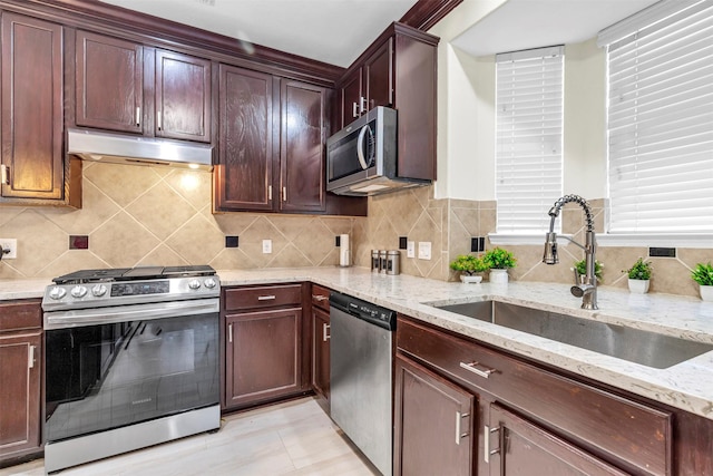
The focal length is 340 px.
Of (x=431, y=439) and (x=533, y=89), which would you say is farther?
(x=533, y=89)

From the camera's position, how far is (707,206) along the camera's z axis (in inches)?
58.1

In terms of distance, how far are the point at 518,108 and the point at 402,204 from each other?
96 centimetres

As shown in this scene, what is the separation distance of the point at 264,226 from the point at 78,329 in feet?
4.62

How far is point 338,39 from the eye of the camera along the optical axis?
2.43 metres

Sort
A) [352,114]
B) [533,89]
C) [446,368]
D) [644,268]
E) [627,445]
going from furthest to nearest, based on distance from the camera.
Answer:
[352,114] → [533,89] → [644,268] → [446,368] → [627,445]

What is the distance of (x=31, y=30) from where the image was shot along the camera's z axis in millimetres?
1931

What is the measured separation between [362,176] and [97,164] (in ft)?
6.03

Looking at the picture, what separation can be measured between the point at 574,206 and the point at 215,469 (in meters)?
2.40

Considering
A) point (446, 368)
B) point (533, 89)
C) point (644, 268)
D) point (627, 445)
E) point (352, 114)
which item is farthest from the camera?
point (352, 114)

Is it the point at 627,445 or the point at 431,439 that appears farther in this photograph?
the point at 431,439

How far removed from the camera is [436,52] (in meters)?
2.16

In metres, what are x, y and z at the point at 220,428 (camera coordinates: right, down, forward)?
(-0.85, 1.18, 2.09)

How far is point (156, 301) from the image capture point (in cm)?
189

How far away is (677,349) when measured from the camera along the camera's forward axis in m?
1.09

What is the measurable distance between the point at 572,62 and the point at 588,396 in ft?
6.39

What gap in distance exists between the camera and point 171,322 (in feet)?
6.36

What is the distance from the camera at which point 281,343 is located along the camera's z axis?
2312 mm

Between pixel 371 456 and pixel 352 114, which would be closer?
pixel 371 456

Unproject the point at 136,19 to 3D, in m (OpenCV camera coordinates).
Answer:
(-1.39, -1.38, 2.13)

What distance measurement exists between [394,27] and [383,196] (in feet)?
3.81

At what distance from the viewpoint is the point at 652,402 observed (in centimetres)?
71

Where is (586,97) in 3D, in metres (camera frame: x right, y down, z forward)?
(1.30, -0.79, 1.91)
